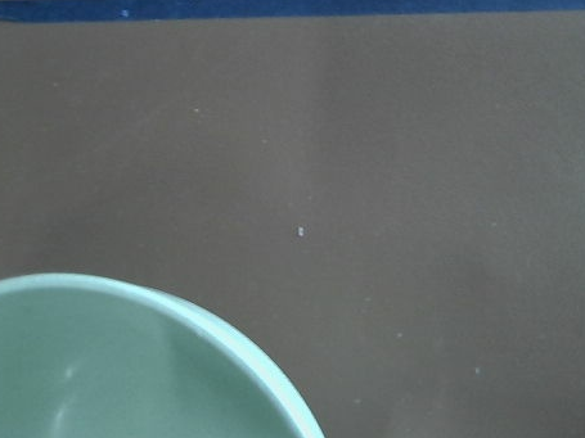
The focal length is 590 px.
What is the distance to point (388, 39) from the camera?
19.9cm

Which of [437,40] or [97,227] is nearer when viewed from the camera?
[437,40]

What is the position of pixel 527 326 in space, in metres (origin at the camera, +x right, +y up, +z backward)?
(0.072, -0.033, -0.183)

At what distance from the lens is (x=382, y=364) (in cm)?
19.2

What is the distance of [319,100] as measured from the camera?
203mm

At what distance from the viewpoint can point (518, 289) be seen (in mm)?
185

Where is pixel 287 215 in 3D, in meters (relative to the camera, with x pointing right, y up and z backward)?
(-0.002, 0.001, -0.203)

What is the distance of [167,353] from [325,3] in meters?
0.129

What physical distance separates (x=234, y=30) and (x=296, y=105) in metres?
0.037

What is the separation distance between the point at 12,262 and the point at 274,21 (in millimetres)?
134

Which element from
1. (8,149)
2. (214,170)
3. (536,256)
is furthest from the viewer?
(8,149)

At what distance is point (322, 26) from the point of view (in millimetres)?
204

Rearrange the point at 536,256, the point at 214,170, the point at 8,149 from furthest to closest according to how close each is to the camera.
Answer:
the point at 8,149 > the point at 214,170 > the point at 536,256

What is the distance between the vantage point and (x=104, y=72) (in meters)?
0.222

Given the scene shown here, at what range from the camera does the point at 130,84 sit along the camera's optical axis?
0.219 meters

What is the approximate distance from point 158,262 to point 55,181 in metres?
0.052

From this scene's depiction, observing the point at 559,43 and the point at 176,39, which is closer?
the point at 559,43

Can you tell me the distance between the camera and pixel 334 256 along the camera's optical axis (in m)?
0.198

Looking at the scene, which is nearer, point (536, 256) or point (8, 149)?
point (536, 256)

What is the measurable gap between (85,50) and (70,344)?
111 millimetres

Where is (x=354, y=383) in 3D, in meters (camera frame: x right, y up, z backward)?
(0.020, -0.054, -0.194)

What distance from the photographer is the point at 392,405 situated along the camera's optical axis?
19.1 cm
